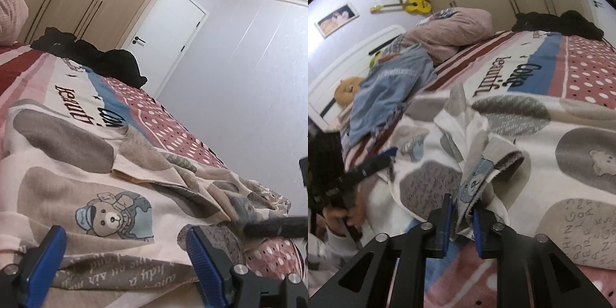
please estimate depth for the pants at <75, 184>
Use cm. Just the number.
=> 14
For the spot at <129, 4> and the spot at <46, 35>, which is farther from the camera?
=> spot at <129, 4>
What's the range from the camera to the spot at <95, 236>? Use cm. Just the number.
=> 12
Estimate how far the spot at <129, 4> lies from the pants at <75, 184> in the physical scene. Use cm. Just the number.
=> 214
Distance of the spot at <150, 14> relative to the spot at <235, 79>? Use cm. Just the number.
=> 140
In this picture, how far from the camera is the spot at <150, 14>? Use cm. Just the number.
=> 225
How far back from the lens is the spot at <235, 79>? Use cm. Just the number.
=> 200
